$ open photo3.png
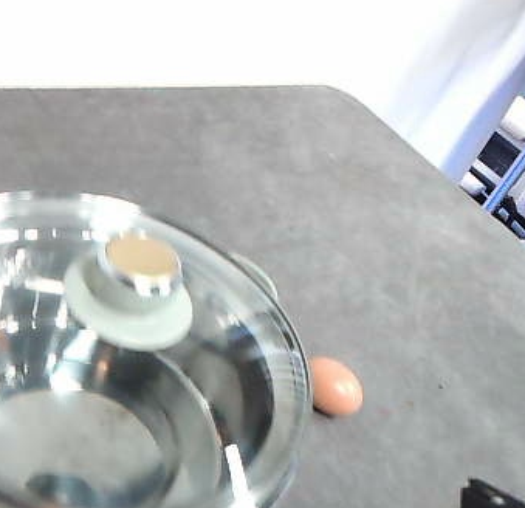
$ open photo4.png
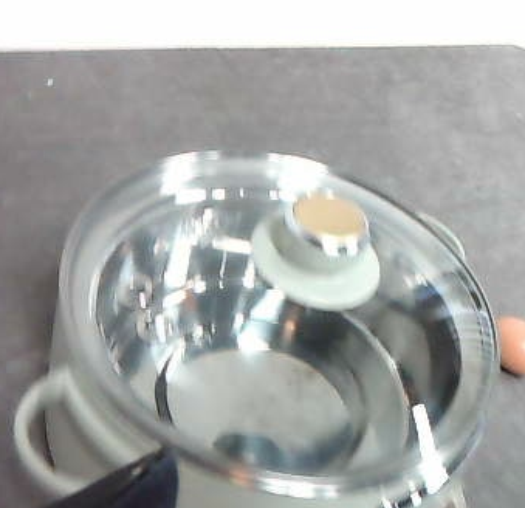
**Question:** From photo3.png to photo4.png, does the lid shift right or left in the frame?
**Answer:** right

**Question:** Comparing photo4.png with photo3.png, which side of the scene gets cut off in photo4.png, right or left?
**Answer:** right

